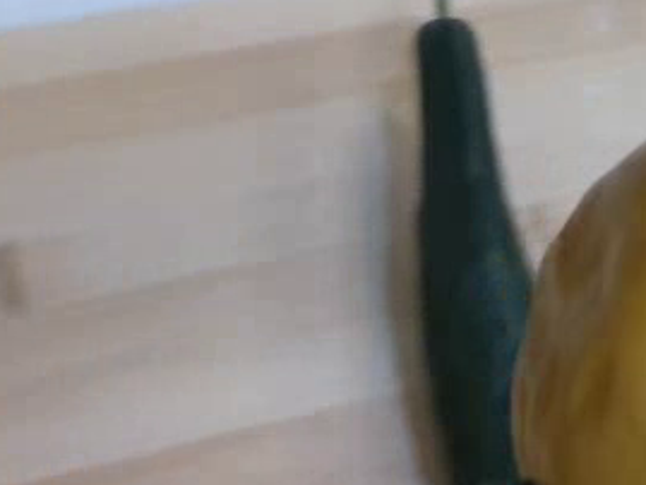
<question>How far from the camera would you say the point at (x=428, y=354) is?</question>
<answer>~392 millimeters</answer>
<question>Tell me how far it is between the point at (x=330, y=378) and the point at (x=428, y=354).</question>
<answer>~31 millimeters</answer>
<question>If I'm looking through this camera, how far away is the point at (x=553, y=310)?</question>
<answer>~187 millimeters</answer>
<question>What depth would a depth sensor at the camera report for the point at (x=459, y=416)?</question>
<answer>~376 millimeters</answer>
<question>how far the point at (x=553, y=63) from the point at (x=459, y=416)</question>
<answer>~138 millimeters</answer>
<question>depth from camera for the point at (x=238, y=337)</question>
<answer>~409 millimeters</answer>
